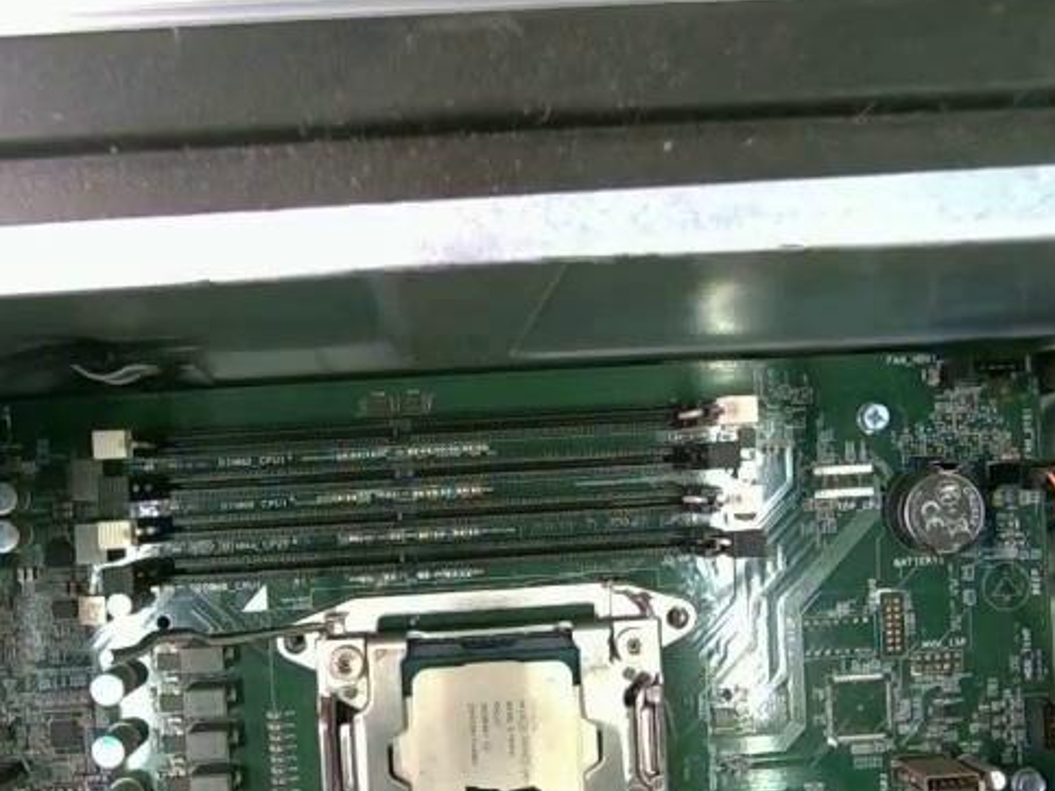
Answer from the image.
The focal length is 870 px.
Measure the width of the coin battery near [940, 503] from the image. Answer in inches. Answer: Best guess: 0.9 in.
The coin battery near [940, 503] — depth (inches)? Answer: Somewhere near 8.3 in.
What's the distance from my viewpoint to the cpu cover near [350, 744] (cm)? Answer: 20.6 cm.
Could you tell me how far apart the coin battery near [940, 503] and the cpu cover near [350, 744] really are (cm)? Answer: The distance is about 15.5 cm.
